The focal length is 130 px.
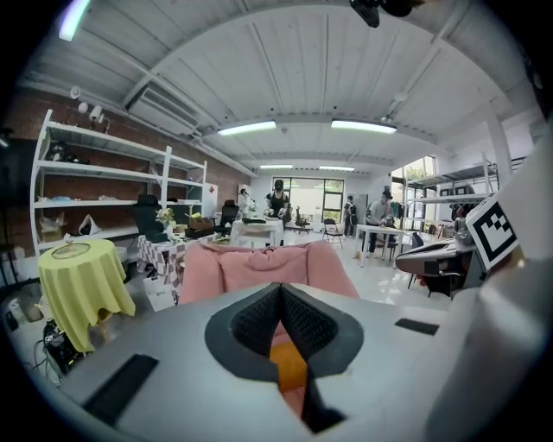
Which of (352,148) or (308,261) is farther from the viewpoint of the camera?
(352,148)

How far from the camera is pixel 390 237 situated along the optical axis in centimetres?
249.5

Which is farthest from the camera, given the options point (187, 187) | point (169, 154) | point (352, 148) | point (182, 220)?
point (352, 148)

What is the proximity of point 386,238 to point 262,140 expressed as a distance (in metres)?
3.97

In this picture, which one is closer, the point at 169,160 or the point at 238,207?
the point at 169,160

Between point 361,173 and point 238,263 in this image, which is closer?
point 238,263

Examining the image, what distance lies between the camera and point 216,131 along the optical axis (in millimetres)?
2460

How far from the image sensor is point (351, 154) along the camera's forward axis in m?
3.62

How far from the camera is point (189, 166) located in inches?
93.53

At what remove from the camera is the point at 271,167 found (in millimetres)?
4628

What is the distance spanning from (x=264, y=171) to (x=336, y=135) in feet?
9.54

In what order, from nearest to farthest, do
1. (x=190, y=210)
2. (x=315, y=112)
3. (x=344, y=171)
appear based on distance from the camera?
1. (x=190, y=210)
2. (x=315, y=112)
3. (x=344, y=171)

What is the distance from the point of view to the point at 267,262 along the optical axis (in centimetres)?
49.2

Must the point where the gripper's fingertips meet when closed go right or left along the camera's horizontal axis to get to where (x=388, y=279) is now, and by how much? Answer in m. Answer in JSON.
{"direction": "right", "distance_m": 1.785}

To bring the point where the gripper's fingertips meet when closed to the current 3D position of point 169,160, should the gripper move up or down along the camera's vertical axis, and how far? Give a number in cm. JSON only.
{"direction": "up", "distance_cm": 105.7}

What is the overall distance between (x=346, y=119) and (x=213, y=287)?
260.4 centimetres

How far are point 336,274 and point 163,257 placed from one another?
117.6 centimetres

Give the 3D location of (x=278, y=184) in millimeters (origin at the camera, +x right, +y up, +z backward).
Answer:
(3, 610, -2239)

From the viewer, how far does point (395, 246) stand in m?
2.31

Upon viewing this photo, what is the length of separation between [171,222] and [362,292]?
2485 millimetres

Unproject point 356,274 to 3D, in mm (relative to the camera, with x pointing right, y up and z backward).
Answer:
(1313, -931, -1917)

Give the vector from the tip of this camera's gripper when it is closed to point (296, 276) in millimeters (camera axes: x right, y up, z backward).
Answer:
(69, -188, -406)

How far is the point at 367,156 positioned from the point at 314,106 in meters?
2.81

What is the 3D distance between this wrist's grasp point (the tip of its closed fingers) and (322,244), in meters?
0.54

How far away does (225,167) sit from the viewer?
4.11 metres

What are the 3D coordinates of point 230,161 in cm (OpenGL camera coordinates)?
(-156.4, 186.3, -390.1)

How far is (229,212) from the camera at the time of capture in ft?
10.40
